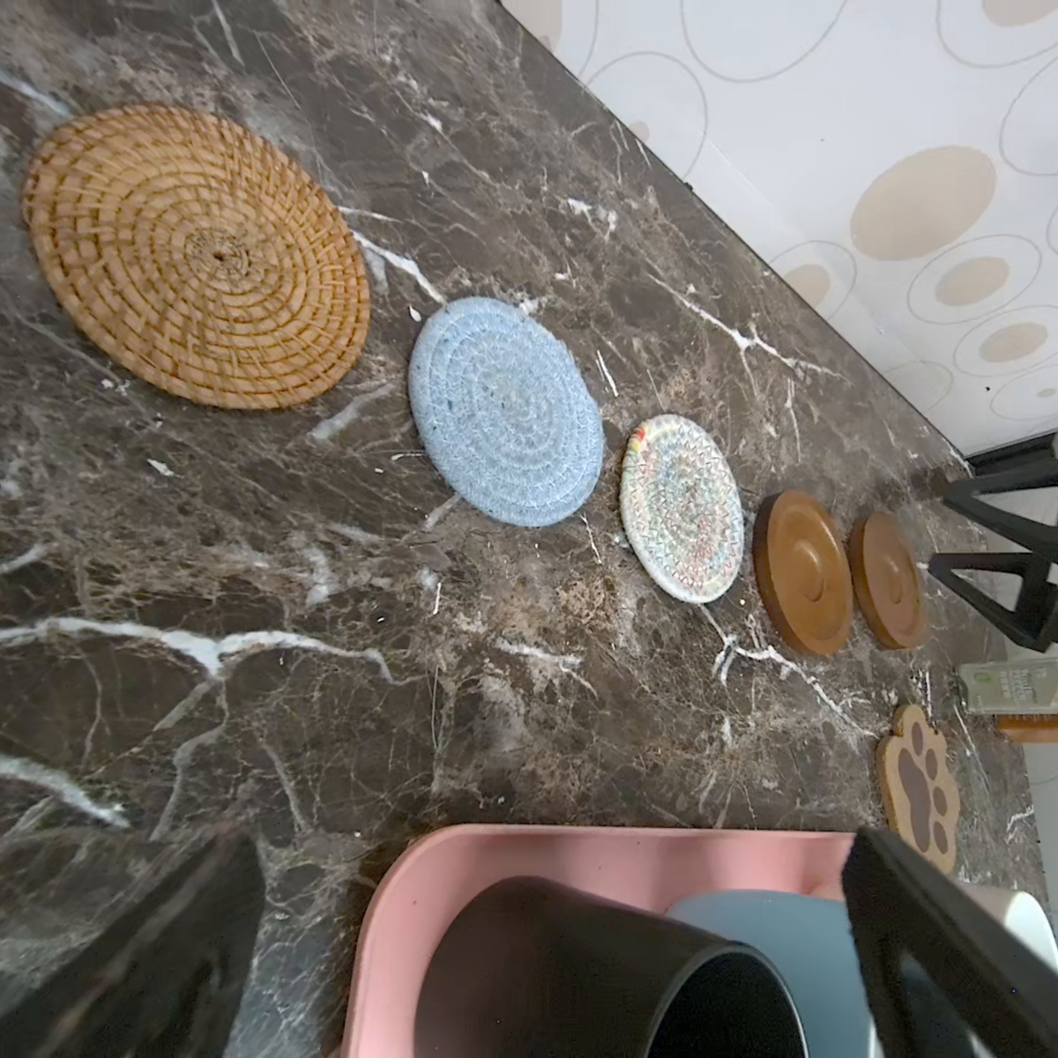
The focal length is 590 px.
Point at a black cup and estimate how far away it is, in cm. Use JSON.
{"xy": [559, 972], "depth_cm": 16.9}
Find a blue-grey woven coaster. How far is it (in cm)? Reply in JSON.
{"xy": [501, 402], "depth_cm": 27.4}
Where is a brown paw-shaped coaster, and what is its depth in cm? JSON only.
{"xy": [924, 806], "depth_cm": 45.5}
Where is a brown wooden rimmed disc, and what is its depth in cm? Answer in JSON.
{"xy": [800, 548], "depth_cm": 41.9}
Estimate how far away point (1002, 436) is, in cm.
75.9
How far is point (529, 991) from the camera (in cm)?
17.1
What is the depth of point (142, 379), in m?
0.191
